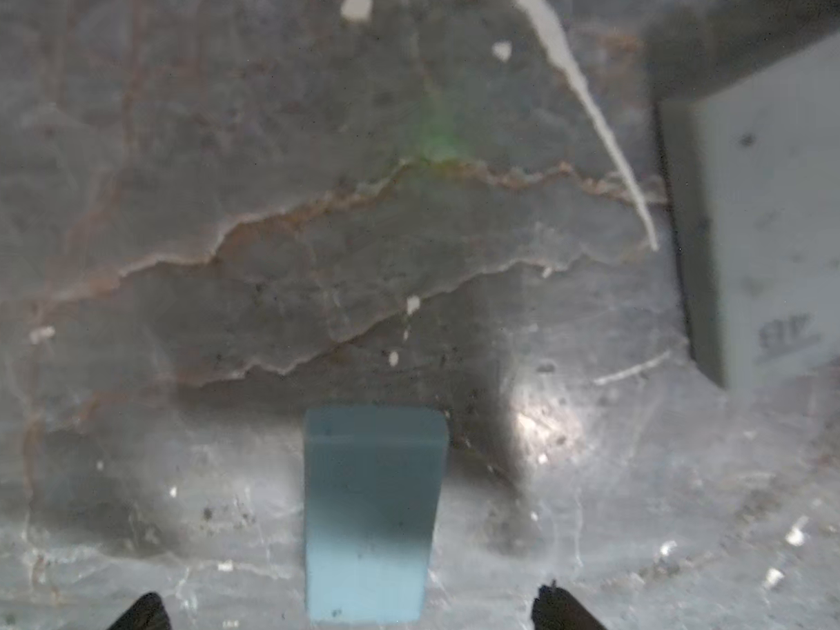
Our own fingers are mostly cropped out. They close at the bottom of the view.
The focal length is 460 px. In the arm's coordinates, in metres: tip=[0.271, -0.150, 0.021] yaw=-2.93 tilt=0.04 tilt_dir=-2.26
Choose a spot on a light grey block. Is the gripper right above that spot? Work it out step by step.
Light grey block: pixel (789, 136)
Spot straight below the gripper: (352, 608)
Offset right in the picture ≈ 0.056 m
Offset up in the picture ≈ 0.085 m
Picture right, in the arm's axes = (cos(yaw), sin(yaw)) = (cos(-2.93), sin(-2.93)) = (-0.978, -0.210)
Picture up, in the arm's axes = (-sin(yaw), cos(yaw)) = (0.210, -0.978)
Move = offset right * picture right + offset up * picture up = 0.056 * (-0.978, -0.210) + 0.085 * (0.210, -0.978) = (-0.037, -0.095) m
Target = tip + move = (0.271, -0.150) + (-0.037, -0.095) = (0.234, -0.245) m
Distance to move = sqrt((-0.037)^2 + (-0.095)^2) = 0.102 m
Lined up (within 0.02 m)? 0.102 >= 0.02, so no
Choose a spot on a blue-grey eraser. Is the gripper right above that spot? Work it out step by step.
Blue-grey eraser: pixel (375, 450)
Spot straight below the gripper: (352, 608)
Offset right in the picture ≈ 0.004 m
Offset up in the picture ≈ 0.040 m
Picture right, in the arm's axes = (cos(yaw), sin(yaw)) = (cos(-2.93), sin(-2.93)) = (-0.978, -0.210)
Picture up, in the arm's axes = (-sin(yaw), cos(yaw)) = (0.210, -0.978)
Move = offset right * picture right + offset up * picture up = 0.004 * (-0.978, -0.210) + 0.040 * (0.210, -0.978) = (0.004, -0.040) m
Target = tip + move = (0.271, -0.150) + (0.004, -0.040) = (0.275, -0.190) m
Distance to move = sqrt(0.004^2 + (-0.040)^2) = 0.040 m
Lined up (within 0.02 m)? 0.040 >= 0.02, so no
